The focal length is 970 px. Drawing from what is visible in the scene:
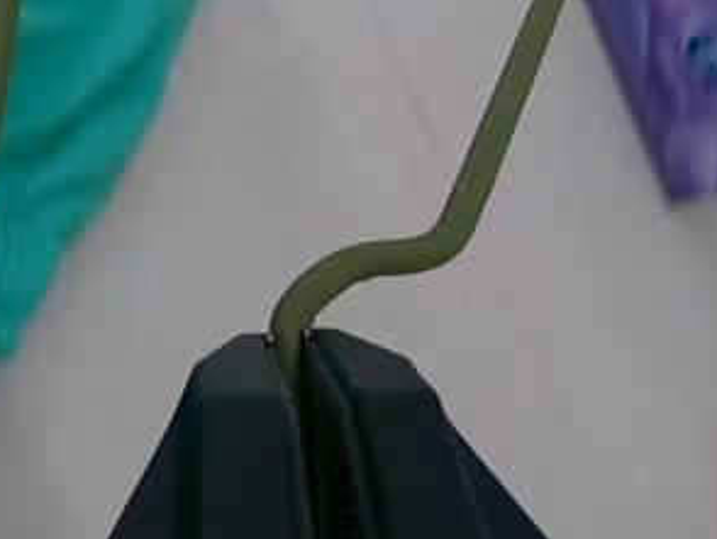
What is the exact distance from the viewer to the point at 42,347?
0.17 m

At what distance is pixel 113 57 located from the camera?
0.18 m

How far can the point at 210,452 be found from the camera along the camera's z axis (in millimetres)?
71

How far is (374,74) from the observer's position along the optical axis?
31.1 centimetres

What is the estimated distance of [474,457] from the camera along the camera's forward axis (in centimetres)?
7.9

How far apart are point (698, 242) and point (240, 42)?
309mm

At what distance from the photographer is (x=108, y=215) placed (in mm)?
193

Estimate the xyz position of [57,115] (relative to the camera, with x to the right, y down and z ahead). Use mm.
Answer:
(-54, -28, 169)

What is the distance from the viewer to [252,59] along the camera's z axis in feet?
0.84

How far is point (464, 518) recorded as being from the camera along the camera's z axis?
0.227ft

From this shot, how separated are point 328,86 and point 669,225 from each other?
0.24 m

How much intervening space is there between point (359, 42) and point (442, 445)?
24.8 cm

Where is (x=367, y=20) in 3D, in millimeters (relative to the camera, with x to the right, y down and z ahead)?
(2, -80, 316)

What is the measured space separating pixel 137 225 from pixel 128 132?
0.079ft

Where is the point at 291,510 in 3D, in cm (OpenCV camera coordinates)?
(-0.5, 1.7, 6.8)

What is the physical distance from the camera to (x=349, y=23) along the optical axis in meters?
0.31
